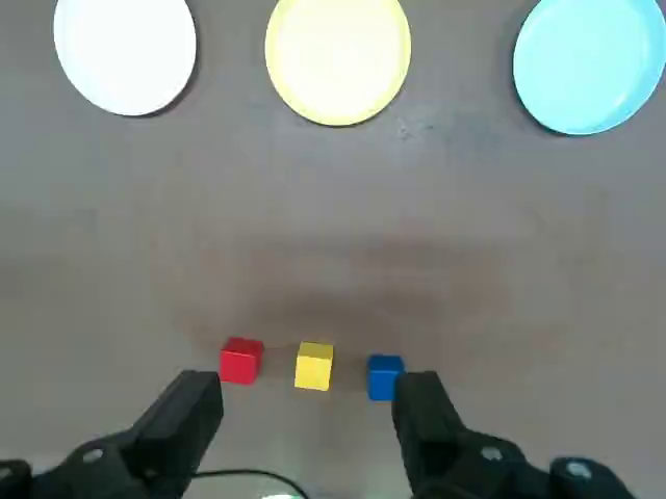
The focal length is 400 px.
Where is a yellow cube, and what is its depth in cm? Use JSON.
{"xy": [315, 356], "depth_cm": 57.1}
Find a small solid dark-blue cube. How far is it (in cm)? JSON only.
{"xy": [385, 368], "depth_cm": 57.0}
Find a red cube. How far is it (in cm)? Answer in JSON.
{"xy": [241, 353], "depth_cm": 56.1}
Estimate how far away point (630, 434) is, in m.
0.626
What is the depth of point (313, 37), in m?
0.516
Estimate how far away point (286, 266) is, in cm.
58.7
